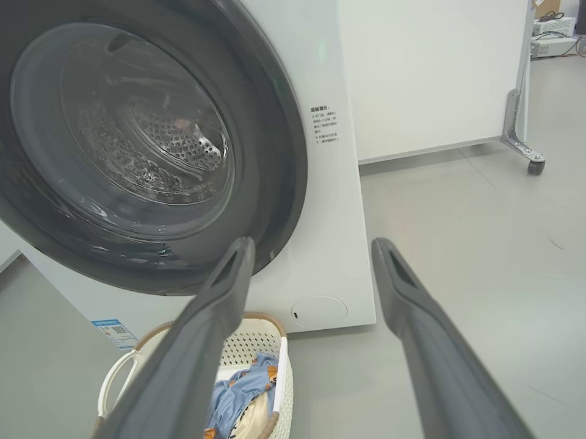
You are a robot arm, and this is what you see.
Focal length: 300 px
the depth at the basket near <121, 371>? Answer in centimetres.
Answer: 50.3
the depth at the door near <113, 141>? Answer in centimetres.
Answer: 45.1
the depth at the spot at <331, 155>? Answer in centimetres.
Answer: 40.2
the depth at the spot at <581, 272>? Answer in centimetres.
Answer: 60.7
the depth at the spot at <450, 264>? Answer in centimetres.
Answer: 71.6
